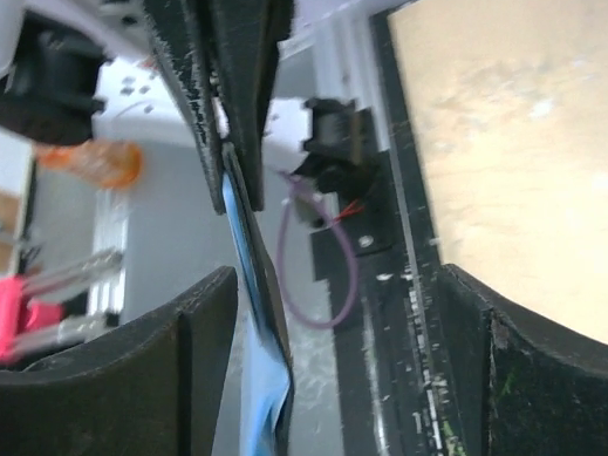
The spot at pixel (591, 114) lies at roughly 466mm from the camera.
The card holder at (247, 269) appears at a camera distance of 144mm.
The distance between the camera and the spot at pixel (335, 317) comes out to 564mm.
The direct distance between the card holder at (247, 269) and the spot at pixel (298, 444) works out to 471mm.
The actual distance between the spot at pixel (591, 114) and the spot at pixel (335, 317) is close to 367mm.
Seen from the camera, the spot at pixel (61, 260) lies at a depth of 2439mm.
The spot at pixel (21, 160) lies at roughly 2783mm from the camera.
